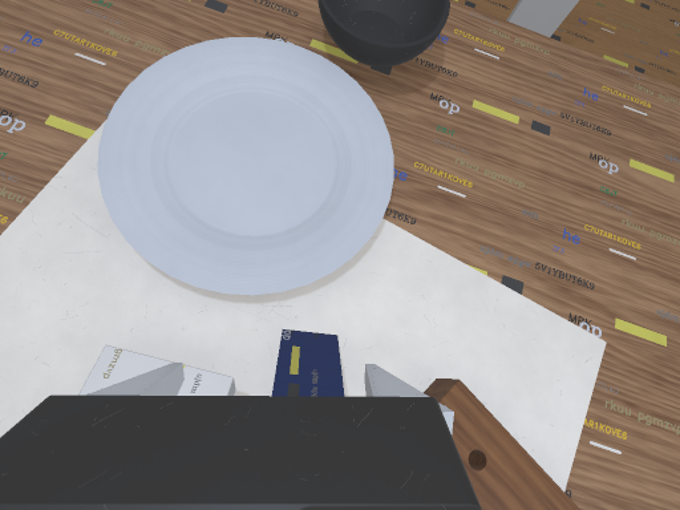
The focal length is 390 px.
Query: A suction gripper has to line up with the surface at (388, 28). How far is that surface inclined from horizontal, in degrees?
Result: 0 deg.
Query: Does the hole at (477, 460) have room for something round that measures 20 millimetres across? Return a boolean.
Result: False
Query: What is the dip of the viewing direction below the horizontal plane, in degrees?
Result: 71 deg.
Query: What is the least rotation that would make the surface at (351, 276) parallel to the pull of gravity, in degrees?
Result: 90 deg.
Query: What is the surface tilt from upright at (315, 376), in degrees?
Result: 35 deg.
